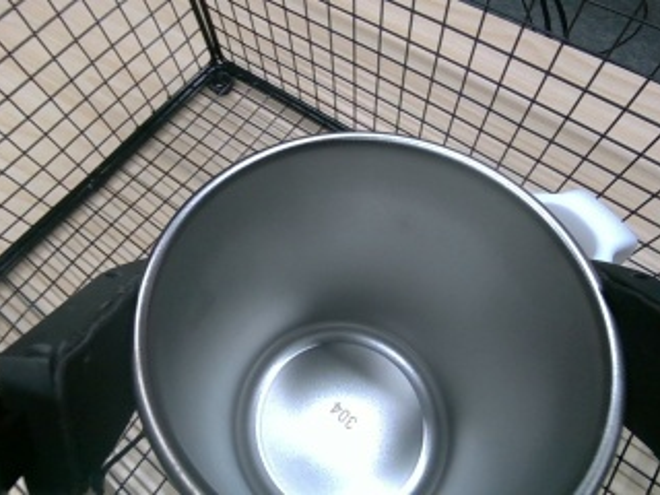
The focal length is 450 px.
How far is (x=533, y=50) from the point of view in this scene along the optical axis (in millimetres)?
261

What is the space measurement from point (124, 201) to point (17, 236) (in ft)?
0.18

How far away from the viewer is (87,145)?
0.25 metres

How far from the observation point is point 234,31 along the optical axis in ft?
0.91

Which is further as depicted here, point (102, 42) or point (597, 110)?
point (102, 42)

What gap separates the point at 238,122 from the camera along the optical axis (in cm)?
25.1

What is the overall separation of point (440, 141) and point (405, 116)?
0.079 ft

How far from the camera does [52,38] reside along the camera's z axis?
284mm

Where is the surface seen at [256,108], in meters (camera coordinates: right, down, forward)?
(-0.041, -0.079, 0.253)

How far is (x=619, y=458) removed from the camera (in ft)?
0.57

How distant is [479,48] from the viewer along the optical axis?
262mm

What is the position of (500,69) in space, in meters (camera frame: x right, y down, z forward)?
(0.097, -0.102, 0.255)

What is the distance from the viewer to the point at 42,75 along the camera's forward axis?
0.884 feet

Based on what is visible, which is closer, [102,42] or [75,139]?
[75,139]

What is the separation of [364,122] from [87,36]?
0.19 m

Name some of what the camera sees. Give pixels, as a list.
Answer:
- steel cup (380,341)
- white handle (595,221)

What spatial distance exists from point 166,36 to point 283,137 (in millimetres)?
112
